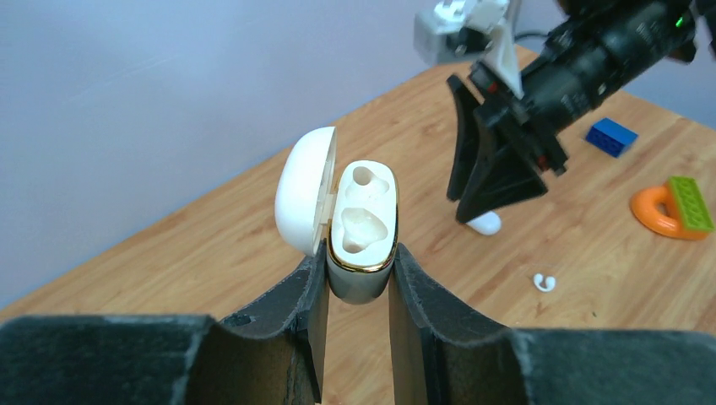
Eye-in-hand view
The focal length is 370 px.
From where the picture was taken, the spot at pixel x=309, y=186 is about 11 cm away.
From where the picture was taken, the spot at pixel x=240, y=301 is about 52 cm away.
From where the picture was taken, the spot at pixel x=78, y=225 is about 54 cm away.
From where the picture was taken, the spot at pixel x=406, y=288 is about 10 cm away.
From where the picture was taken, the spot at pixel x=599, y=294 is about 48 cm away.
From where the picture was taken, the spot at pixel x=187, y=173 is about 61 cm away.
